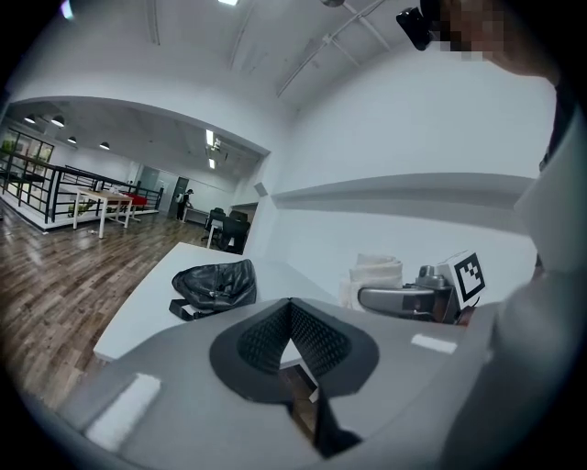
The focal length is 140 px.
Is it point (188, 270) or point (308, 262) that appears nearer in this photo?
point (188, 270)

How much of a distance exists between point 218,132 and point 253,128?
506 millimetres

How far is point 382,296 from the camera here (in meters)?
0.154

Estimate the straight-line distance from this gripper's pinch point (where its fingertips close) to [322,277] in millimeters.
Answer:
955

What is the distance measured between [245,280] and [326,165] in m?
0.986

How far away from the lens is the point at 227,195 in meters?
5.530

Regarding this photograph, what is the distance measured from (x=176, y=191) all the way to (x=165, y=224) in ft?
5.394

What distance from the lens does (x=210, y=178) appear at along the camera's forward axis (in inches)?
204.40

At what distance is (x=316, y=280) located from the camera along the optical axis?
40.48 inches

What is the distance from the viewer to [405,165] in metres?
0.493

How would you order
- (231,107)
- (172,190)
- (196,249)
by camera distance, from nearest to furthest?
(196,249) < (231,107) < (172,190)

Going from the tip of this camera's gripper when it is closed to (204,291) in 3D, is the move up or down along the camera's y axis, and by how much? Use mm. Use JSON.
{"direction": "down", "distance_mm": 147}

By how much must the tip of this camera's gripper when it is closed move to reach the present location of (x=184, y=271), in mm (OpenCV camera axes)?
(-452, 112, 383)

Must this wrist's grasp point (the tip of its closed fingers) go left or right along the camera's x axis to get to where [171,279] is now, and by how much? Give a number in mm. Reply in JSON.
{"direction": "left", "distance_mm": 501}

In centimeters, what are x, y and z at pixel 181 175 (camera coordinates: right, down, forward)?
(-443.1, -230.2, 457.5)

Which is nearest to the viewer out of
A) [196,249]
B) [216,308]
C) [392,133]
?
[216,308]

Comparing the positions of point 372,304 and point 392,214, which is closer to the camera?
point 372,304

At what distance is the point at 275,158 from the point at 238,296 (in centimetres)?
194.6

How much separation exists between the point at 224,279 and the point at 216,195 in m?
5.847

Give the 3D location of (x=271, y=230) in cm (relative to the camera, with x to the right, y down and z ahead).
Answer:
(-25.0, -1.8, 191.8)

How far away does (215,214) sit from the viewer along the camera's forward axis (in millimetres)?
3914

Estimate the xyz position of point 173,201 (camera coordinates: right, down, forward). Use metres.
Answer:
(-4.785, -1.265, 4.674)

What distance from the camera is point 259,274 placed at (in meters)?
0.878

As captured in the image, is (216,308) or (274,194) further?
(274,194)

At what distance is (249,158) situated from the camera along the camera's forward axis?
373.0 centimetres

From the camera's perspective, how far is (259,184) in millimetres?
1904

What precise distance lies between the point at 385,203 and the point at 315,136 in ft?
3.441
